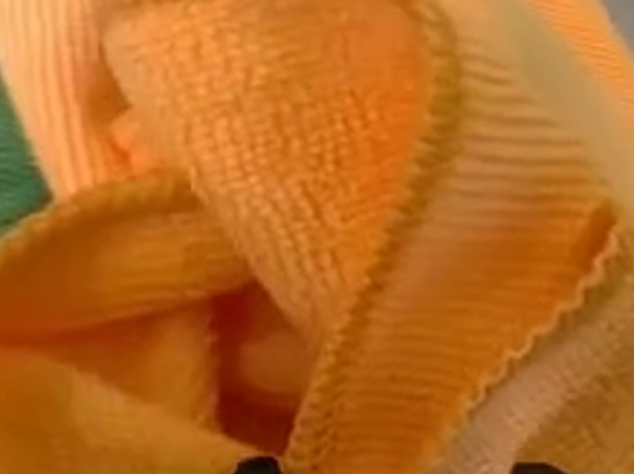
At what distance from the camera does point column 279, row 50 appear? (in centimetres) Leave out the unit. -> 11.9
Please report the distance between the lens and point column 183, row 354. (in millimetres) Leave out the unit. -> 121
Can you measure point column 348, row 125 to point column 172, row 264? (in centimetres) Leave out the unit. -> 2.8
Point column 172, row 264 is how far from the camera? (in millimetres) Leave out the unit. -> 120
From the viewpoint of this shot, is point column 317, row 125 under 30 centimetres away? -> yes
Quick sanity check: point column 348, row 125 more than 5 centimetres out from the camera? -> yes
